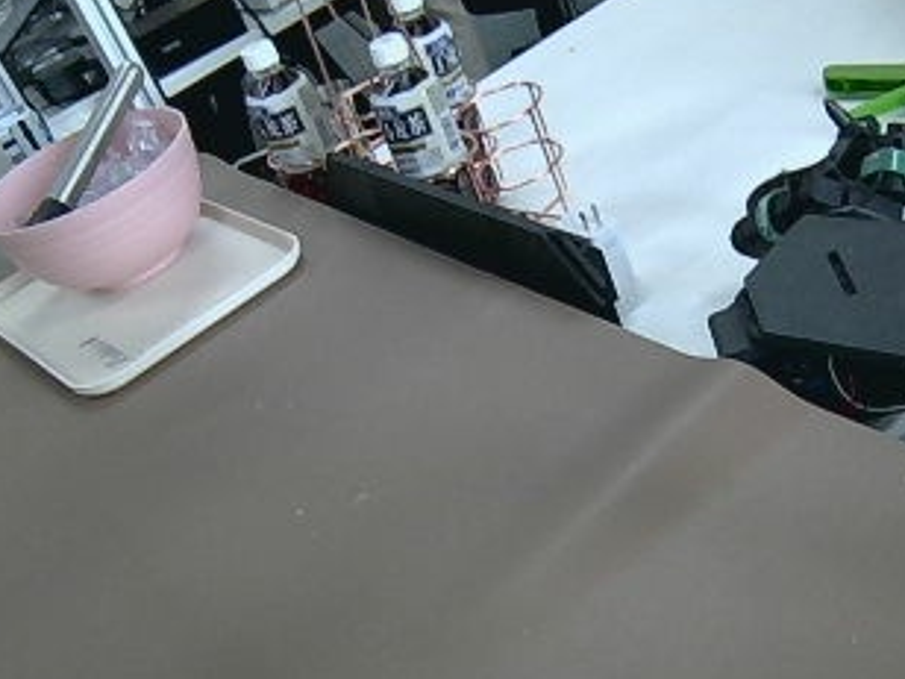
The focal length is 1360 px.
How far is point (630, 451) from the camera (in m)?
0.79
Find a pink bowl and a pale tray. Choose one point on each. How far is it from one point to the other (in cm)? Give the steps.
Pink bowl: at (119, 239), depth ≈ 112.4 cm
Pale tray: at (95, 342), depth ≈ 111.8 cm
Difference across the image ≈ 8.8 cm
Depth difference = 112.4 − 111.8 = 0.6 cm
Straight-line distance = √(difference across the image² + depth difference²) = √(8.8² + 0.6²) = 8.8 cm
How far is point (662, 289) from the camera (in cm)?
109.8
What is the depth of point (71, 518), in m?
0.93
